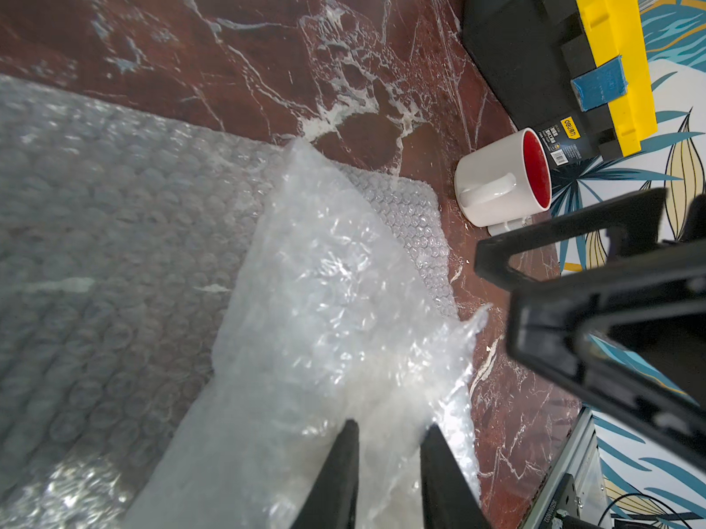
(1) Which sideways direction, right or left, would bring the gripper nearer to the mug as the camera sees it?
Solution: Right.
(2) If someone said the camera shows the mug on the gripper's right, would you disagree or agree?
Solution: Agree.
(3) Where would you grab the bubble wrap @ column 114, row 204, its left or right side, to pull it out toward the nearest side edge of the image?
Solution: Left.
